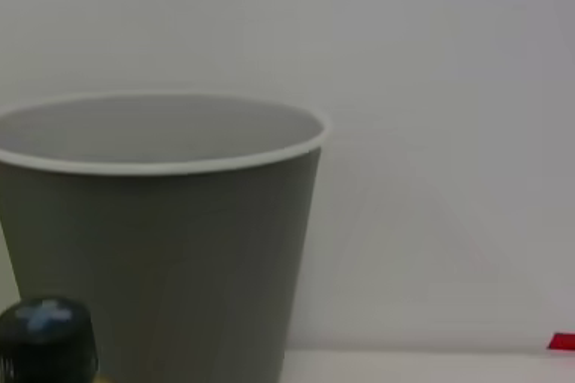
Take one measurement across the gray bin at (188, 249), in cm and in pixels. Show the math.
Actual size: about 16.8 cm
Edge pixels: (13, 262), (289, 316)
Apparent size = sqrt((289 - 13)^2 + (316 - 262)^2) = 281 px
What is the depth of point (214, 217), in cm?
28.4
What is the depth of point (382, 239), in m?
0.495
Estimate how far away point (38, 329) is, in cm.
18.3
